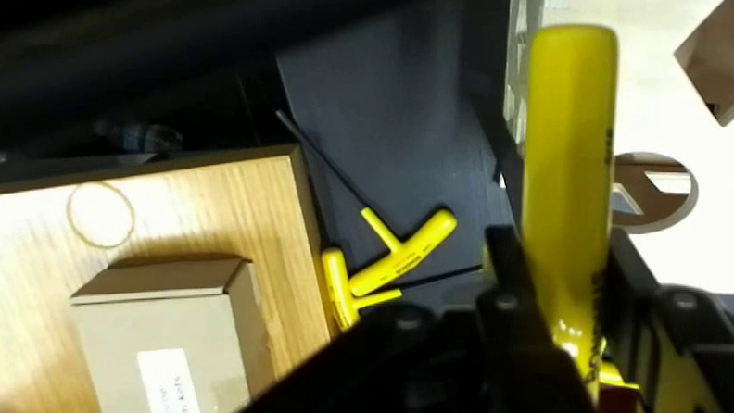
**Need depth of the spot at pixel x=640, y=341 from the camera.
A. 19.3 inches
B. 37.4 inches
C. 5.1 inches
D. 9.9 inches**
C

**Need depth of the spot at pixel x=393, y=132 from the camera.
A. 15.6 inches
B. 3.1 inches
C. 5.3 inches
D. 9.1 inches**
A

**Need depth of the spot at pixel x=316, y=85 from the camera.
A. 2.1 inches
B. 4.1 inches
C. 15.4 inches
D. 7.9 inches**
C

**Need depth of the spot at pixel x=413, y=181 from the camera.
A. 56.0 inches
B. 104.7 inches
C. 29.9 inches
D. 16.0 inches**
D

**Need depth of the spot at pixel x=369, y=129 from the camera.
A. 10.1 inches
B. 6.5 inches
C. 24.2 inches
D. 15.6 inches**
D

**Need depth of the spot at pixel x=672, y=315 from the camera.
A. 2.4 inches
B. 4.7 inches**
B

